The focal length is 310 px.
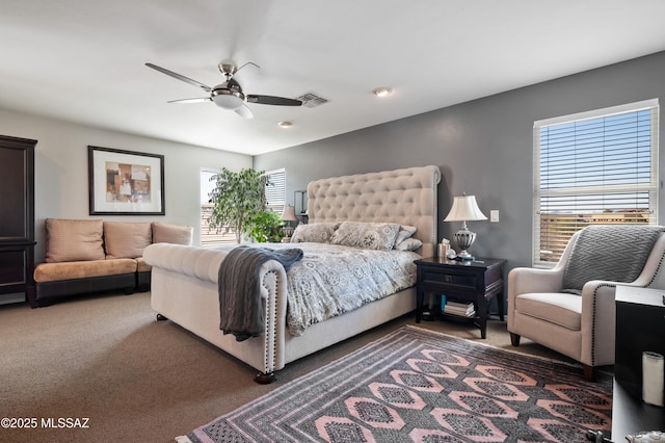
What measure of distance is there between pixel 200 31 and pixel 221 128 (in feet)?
8.23

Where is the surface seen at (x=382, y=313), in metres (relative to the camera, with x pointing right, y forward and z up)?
(0.48, 3.03, -0.88)

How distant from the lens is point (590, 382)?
6.67ft

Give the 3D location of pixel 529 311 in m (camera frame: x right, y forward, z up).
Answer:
(1.52, 2.43, -0.69)

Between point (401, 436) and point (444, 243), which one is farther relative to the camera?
point (444, 243)

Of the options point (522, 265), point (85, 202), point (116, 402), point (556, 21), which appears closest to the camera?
point (116, 402)

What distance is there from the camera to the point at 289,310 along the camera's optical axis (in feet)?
6.93

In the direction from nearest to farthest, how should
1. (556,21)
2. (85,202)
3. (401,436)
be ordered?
1. (401,436)
2. (556,21)
3. (85,202)

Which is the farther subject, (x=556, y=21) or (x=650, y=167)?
(x=650, y=167)

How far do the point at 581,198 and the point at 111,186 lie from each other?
613cm

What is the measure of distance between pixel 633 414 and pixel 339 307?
1667 millimetres

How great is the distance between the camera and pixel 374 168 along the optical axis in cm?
453

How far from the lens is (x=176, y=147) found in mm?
5598

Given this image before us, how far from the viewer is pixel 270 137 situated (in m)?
5.23

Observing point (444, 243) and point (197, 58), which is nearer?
point (197, 58)

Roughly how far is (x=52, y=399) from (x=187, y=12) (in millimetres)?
2527

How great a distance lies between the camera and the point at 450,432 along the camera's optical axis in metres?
1.57

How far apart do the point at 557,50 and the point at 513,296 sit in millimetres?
2017

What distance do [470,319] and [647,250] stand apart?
4.75 ft

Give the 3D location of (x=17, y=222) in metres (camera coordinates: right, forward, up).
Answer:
(-3.75, 3.75, -0.01)

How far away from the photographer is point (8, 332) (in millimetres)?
2996

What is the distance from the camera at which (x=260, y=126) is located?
459cm

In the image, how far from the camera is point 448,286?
10.0ft
